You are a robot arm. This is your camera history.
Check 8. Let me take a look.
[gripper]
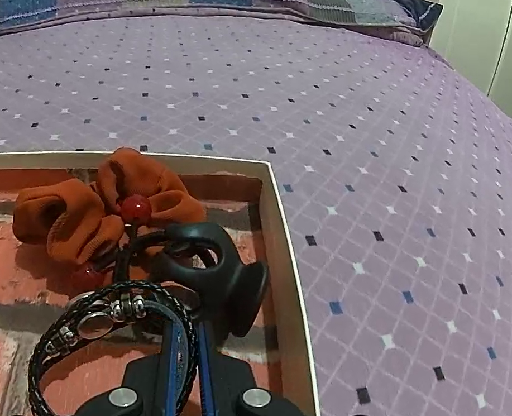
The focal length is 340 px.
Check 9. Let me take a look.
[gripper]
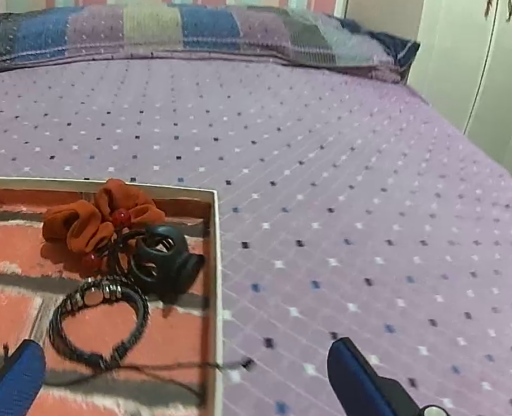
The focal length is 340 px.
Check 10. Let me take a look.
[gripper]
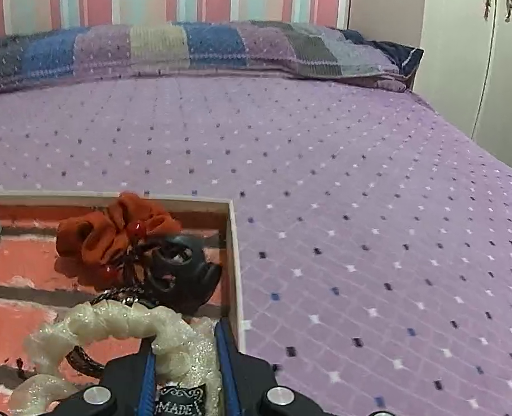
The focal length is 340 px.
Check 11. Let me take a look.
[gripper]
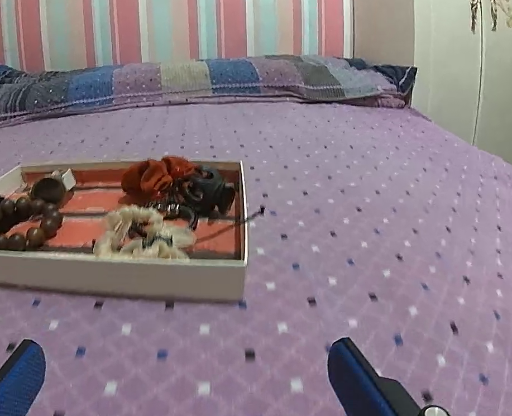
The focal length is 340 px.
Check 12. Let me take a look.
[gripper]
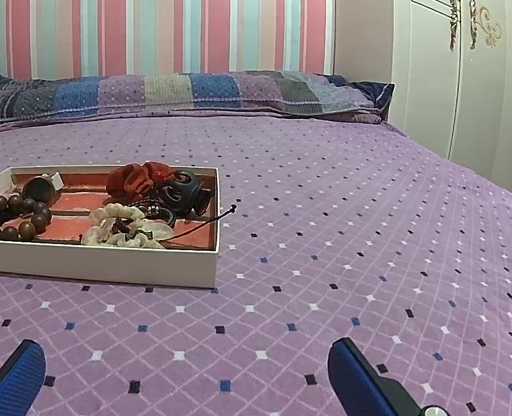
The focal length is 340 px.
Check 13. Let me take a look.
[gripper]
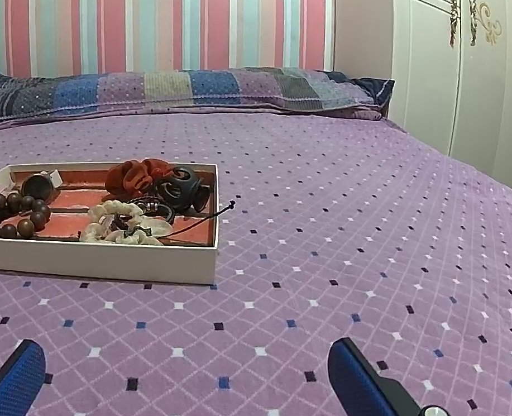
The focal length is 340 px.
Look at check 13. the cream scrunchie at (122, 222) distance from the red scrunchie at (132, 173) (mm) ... 89
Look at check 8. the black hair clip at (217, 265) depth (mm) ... 136
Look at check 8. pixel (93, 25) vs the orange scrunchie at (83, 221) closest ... orange scrunchie at (83, 221)
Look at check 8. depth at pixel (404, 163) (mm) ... 321
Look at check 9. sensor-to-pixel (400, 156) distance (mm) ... 551
